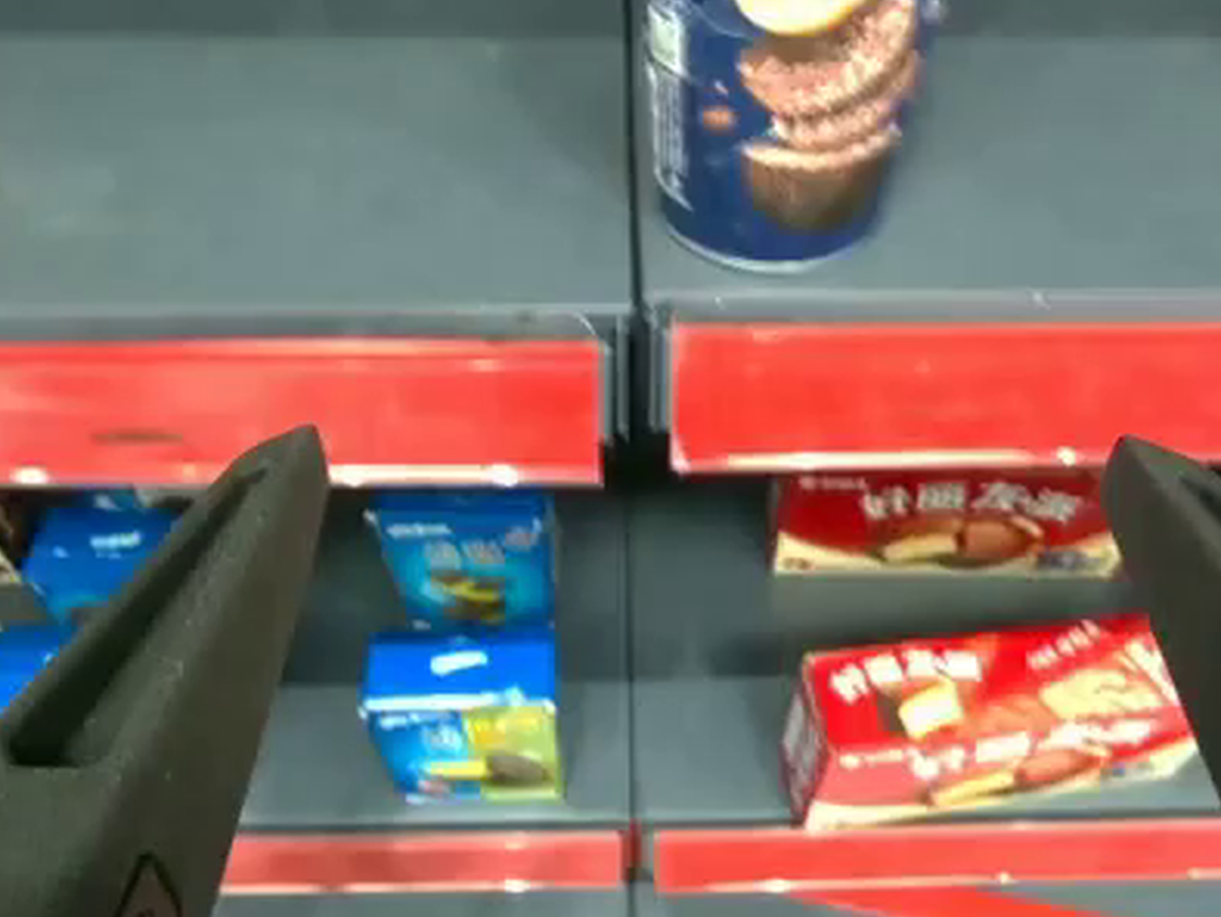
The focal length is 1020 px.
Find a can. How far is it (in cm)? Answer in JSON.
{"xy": [788, 29], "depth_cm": 22.8}
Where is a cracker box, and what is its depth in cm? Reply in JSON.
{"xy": [974, 723], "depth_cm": 49.8}
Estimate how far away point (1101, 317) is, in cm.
27.6
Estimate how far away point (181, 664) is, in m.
0.085
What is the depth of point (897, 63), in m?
0.239
